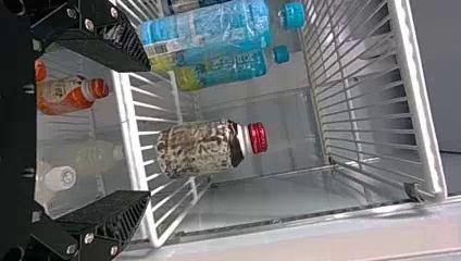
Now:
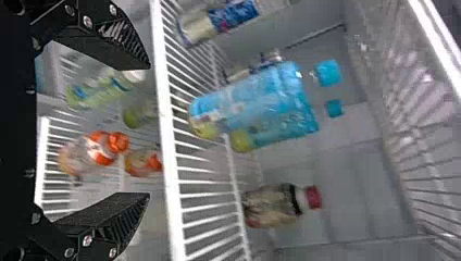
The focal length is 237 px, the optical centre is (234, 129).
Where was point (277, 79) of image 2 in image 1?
[247, 14]
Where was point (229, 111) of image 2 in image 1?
[190, 42]
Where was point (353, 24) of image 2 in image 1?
out of view
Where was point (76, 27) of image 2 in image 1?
on the gripper
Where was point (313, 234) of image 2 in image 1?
[245, 169]
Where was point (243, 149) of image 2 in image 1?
[189, 87]
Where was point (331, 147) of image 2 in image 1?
[267, 92]
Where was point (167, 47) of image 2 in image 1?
out of view
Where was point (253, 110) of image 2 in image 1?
[217, 44]
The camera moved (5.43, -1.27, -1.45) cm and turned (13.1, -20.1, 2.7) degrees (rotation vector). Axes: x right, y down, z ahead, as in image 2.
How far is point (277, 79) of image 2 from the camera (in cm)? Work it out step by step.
In image 1: (247, 14)
Lens distortion: small
Corrected for the turn = (247, 14) rotated by (-13.1, 20.1, -2.7) degrees = (327, 67)
Parallax in x = 327 - 277 = 50 px
Pixels from centre = 327 - 234 = 93 px
Depth = (focal length * move right - pixels from centre * move ahead) / parallax = (237 * 5.43 - 93 * (-1.45)) / 50 = (1286.91 - (-134.85)) / 50 = 1421.76 / 50 = 28.4 cm
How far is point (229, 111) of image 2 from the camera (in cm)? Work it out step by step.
In image 1: (190, 42)
Lens distortion: small
Corrected for the turn = (190, 42) rotated by (-13.1, 20.1, -2.7) degrees = (272, 100)
Parallax in x = 272 - 229 = 43 px
Pixels from centre = 272 - 234 = 38 px
Depth = (focal length * move right - pixels from centre * move ahead) / parallax = (237 * 5.43 - 38 * (-1.45)) / 43 = (1286.91 - (-55.1)) / 43 = 1342.01 / 43 = 31.2 cm
